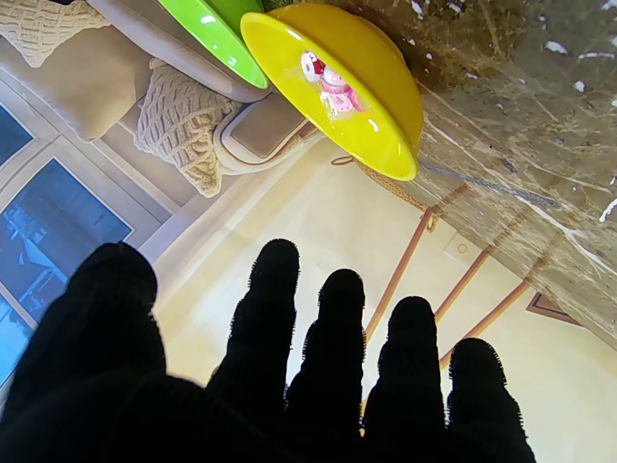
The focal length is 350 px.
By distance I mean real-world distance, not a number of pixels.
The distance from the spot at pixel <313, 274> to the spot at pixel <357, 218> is 11.9 cm.
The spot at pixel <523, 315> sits 53.1 cm from the camera.
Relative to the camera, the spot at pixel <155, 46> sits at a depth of 64.3 cm.
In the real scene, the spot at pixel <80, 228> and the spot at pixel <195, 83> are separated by 32.3 cm, point to point.
